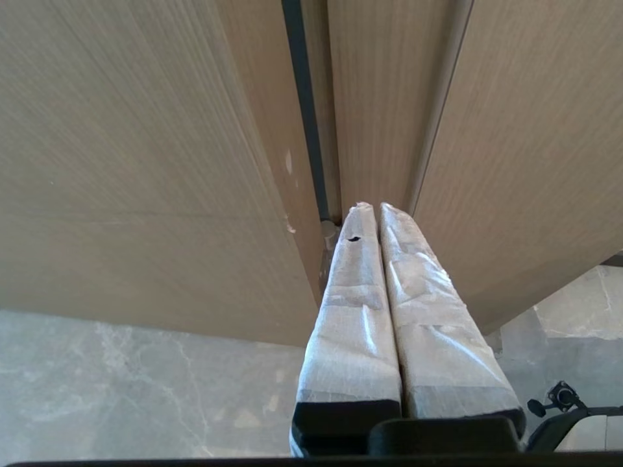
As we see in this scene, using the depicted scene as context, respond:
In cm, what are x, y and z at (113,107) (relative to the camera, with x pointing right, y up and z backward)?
(-8.0, 5.1, -17.8)

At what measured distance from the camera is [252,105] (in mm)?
169

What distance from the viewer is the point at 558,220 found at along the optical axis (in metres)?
0.310

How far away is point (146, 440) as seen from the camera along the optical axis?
0.637 metres

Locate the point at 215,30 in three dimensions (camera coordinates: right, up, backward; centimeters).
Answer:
(-3.0, 6.3, -13.4)

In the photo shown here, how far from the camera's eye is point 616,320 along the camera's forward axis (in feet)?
2.193

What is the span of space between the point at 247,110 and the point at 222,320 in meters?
0.444

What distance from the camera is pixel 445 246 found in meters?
0.384

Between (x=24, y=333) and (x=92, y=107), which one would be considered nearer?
(x=92, y=107)

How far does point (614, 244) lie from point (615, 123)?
17.3 cm

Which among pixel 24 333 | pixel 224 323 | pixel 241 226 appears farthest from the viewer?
pixel 24 333

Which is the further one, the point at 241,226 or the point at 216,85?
the point at 241,226

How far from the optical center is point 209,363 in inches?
26.95

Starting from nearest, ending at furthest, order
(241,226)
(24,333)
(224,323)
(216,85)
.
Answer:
(216,85), (241,226), (224,323), (24,333)

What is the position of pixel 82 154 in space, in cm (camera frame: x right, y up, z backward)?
(-11.3, 3.9, -21.7)

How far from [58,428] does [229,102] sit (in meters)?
0.696

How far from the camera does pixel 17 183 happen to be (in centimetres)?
26.0

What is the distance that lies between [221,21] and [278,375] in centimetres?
60.9

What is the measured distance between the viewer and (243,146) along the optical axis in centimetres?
18.9

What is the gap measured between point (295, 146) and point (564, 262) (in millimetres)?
292

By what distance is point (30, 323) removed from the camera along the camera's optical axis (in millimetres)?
743

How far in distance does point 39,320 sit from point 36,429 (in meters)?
0.175

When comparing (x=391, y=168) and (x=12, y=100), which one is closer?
(x=12, y=100)
